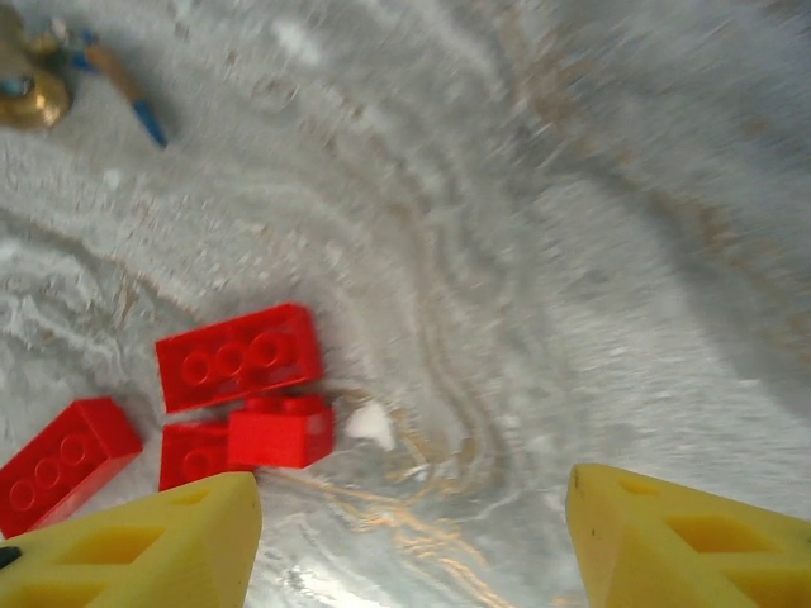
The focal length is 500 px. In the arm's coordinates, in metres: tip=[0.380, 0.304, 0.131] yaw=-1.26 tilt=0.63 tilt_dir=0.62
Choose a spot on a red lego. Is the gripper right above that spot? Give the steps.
Red lego: pixel (85, 446)
Going straight down, the gripper lands at: (471, 433)
Offset right in the picture ≈ -0.162 m
Offset up in the picture ≈ -0.006 m
Picture right, in the arm's axes = (cos(yaw), sin(yaw)) = (cos(-1.26), sin(-1.26)) = (0.306, -0.952)
Picture up, in the arm's axes = (-sin(yaw), cos(yaw)) = (0.952, 0.306)
Move = offset right × picture right + offset up × picture up = -0.162 × (0.306, -0.952) + (-0.006) × (0.952, 0.306) = (-0.055, 0.152) m
Target = tip + move = (0.380, 0.304) + (-0.055, 0.152) = (0.325, 0.456) m
Length of the move = √((-0.055)² + 0.152²) = 0.162 m
Lined up (within 0.02 m)? 0.162 ≥ 0.02, so no
